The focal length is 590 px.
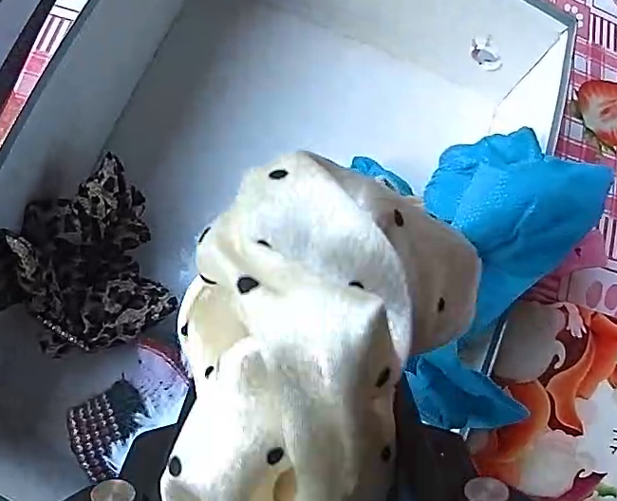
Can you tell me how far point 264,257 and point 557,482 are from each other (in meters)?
0.207

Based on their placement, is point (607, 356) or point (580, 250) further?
point (580, 250)

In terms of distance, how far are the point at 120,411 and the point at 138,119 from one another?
0.495 ft

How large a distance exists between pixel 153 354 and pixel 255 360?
193 millimetres

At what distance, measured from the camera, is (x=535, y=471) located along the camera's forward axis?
22.5cm

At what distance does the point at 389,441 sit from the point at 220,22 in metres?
0.285

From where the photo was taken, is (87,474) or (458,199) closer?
(458,199)

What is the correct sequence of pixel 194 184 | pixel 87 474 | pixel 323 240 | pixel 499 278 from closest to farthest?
1. pixel 323 240
2. pixel 499 278
3. pixel 87 474
4. pixel 194 184

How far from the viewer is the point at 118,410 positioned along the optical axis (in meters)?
0.231

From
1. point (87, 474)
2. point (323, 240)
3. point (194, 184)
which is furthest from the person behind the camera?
point (194, 184)

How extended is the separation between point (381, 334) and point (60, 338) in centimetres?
19.7

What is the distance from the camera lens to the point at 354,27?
0.312 meters

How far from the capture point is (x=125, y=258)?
0.260 meters

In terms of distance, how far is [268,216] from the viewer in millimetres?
89

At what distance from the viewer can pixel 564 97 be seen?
8.70 inches

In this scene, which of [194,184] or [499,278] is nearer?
[499,278]

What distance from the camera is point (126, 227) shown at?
0.818 ft

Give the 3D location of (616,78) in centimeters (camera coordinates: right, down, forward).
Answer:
(21.0, -11.5, 34.5)

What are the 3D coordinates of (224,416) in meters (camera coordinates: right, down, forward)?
(-0.011, 0.021, 0.073)

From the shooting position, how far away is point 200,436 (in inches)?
2.91

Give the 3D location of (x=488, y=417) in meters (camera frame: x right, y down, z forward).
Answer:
(0.048, 0.044, 0.146)

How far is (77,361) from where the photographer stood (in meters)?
0.253
